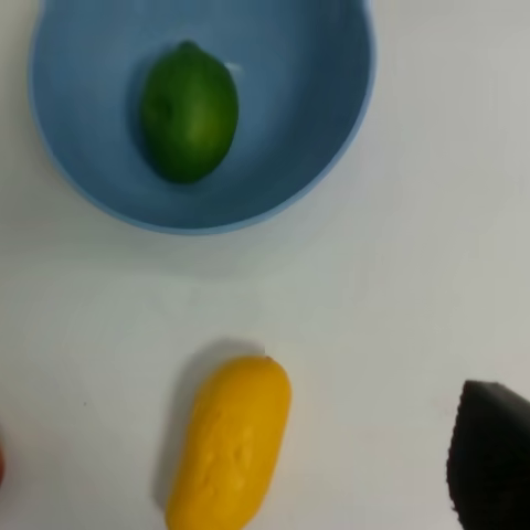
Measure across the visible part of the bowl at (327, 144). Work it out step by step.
Actual span: about 17.5 cm
Edge pixels: (34, 117), (363, 117)
Span in the image = 363 - 34 = 329 px
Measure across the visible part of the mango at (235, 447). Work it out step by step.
Actual span: about 5.4 cm
Edge pixels: (185, 434), (277, 459)
Span in the image = sqrt((277 - 185)^2 + (459 - 434)^2) = 95 px
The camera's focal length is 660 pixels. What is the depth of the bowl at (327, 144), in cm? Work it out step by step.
Distance from the camera = focal length * actual span / span in the image = 660 * 17.5 / 329 = 35.1 cm
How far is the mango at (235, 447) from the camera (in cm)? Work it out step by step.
Distance from the camera = focal length * actual span / span in the image = 660 * 5.4 / 95 = 37.5 cm
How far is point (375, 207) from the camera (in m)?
0.43
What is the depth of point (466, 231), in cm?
42.1
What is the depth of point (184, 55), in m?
0.38
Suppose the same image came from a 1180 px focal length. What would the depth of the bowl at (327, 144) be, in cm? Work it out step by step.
Distance from the camera = focal length * actual span / span in the image = 1180 * 17.5 / 329 = 62.8 cm
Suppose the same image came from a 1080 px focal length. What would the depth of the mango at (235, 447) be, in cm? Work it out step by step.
Distance from the camera = focal length * actual span / span in the image = 1080 * 5.4 / 95 = 61.4 cm
